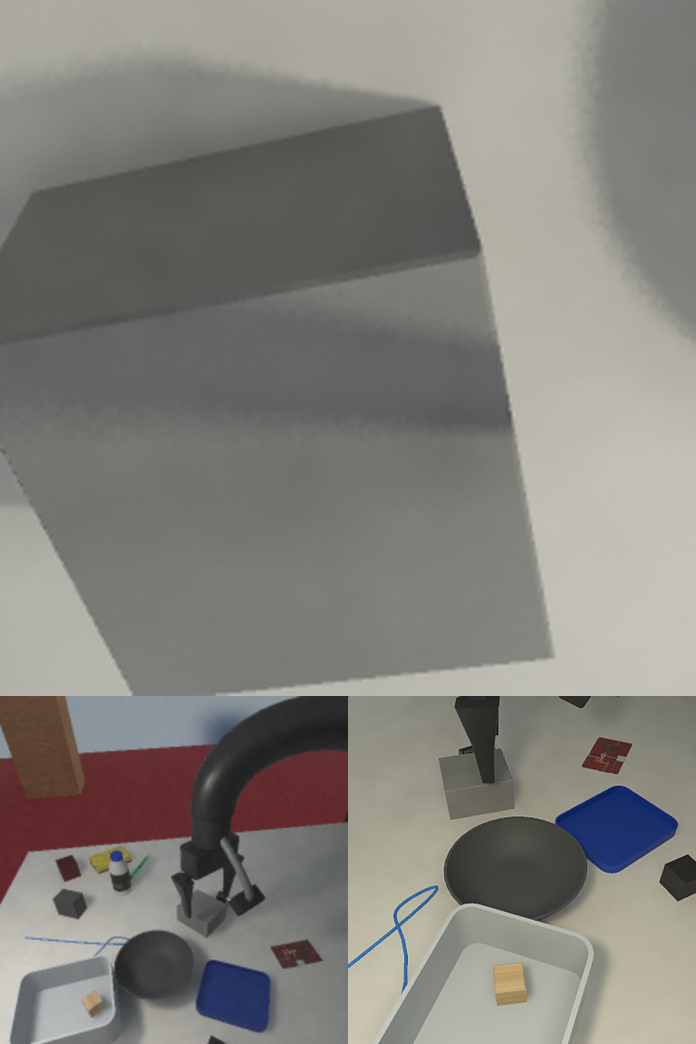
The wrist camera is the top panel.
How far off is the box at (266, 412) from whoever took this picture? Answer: 13.3 centimeters
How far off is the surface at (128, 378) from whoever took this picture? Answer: 12.9 centimeters
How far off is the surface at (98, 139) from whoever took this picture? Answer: 15.4 centimeters
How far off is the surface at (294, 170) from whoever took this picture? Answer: 14.4 centimeters
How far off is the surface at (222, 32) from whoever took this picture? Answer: 14.3 centimeters
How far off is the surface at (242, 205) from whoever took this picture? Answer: 13.9 centimeters
